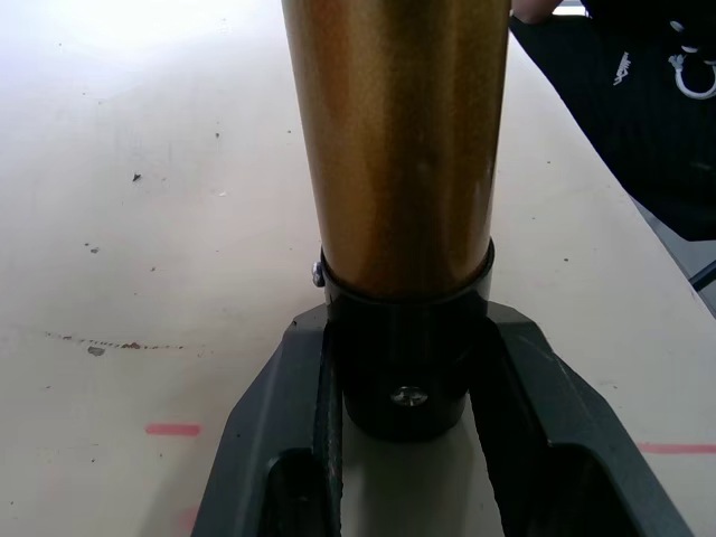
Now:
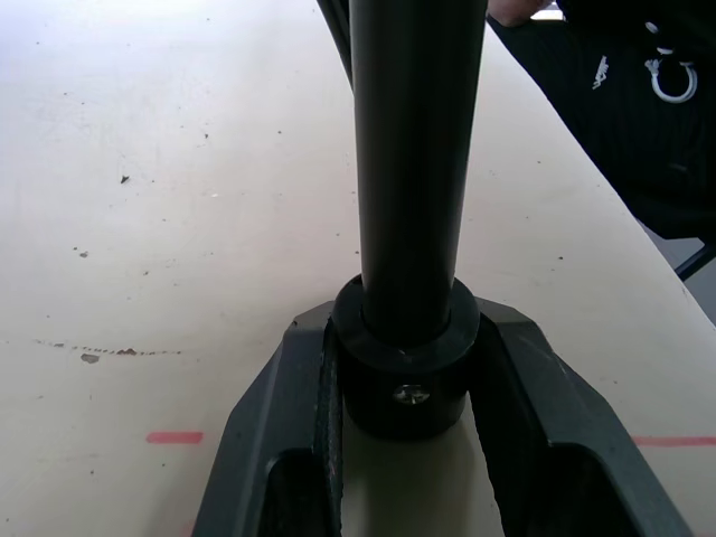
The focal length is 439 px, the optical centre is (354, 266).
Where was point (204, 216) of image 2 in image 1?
[211, 214]
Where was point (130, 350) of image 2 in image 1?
[134, 344]
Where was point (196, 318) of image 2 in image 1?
[199, 314]
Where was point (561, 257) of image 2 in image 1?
[566, 259]
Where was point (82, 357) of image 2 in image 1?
[88, 350]
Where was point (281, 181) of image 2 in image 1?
[288, 180]
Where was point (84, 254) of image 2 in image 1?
[95, 250]
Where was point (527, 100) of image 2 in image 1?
[540, 99]
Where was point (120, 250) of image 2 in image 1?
[128, 246]
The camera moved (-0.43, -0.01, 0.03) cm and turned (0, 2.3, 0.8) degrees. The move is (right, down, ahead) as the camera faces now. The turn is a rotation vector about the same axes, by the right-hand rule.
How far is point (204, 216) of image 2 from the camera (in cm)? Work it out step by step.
Match in image 1: (211, 214)
Lens distortion: small
Corrected for the turn = (211, 214) rotated by (0, -2.3, -0.8) degrees = (191, 215)
Shift in x = 191 - 204 = -13 px
Pixels from centre = 191 - 354 = -163 px
Depth = (focal length * move right - pixels from centre * move ahead) / shift = (439 * (-0.43) - (-163) * 0.03) / (-13) = (-188.77 - (-4.89)) / (-13) = -183.88 / (-13) = 14.1 cm
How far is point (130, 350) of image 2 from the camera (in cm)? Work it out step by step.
Match in image 1: (134, 344)
Lens distortion: small
Corrected for the turn = (134, 344) rotated by (0, -2.3, -0.8) degrees = (113, 349)
Shift in x = 113 - 130 = -17 px
Pixels from centre = 113 - 354 = -241 px
Depth = (focal length * move right - pixels from centre * move ahead) / shift = (439 * (-0.43) - (-241) * 0.03) / (-17) = (-188.77 - (-7.23)) / (-17) = -181.54 / (-17) = 10.7 cm
